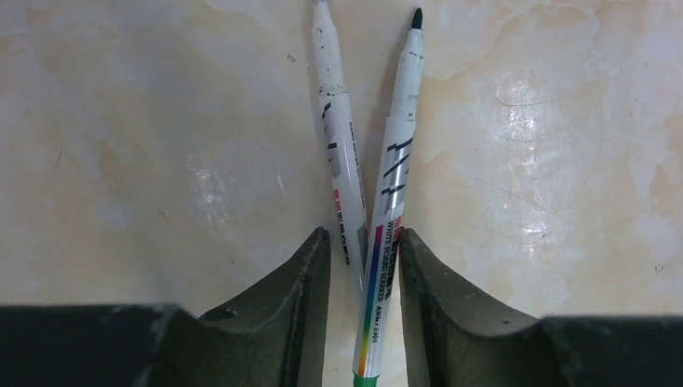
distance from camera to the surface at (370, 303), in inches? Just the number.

5.7

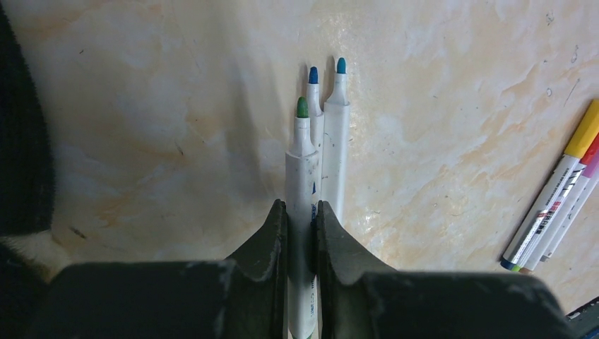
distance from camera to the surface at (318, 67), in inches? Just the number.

5.4

